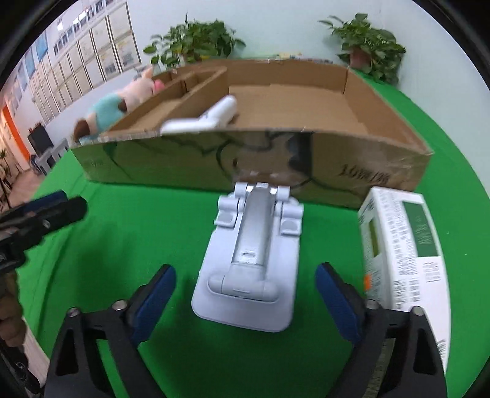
width of the white stand (millimeters) = 64
proximity winner the white stand vs the plush toy = white stand
depth to the cardboard box seen at x=305, y=115 (millimeters) = 256
